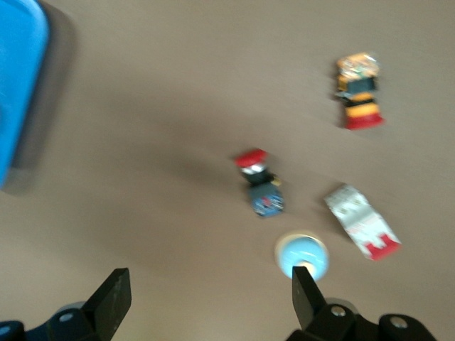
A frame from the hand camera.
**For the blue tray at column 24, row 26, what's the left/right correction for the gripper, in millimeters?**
left by 236

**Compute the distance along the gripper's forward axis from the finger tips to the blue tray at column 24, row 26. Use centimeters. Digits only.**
19.7

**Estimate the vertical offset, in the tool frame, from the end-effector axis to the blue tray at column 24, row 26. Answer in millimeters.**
up by 215

